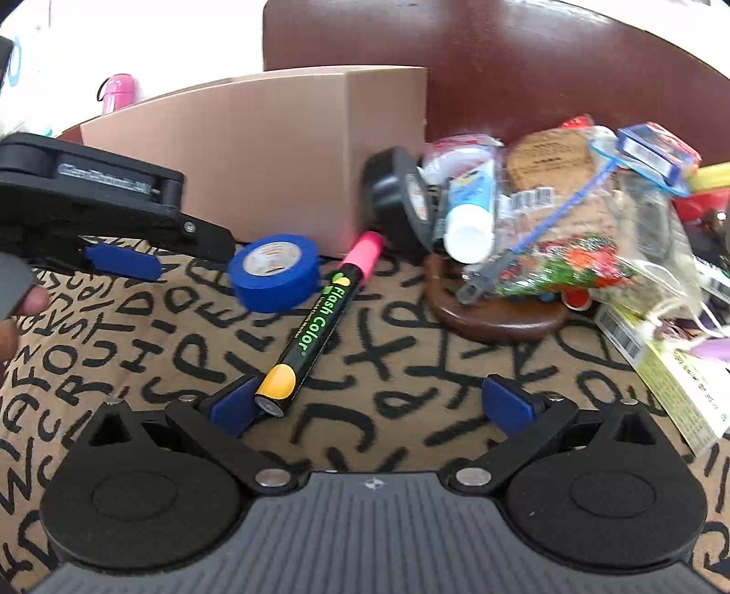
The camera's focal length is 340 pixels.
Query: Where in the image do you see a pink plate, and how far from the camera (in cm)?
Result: No pink plate visible
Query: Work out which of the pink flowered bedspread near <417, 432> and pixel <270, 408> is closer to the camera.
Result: Not visible
Query: Out of pixel <374, 254> and pixel <429, 456>, which is closer in?
Result: pixel <429, 456>
Query: Is there a pink cap in view?
Result: Yes
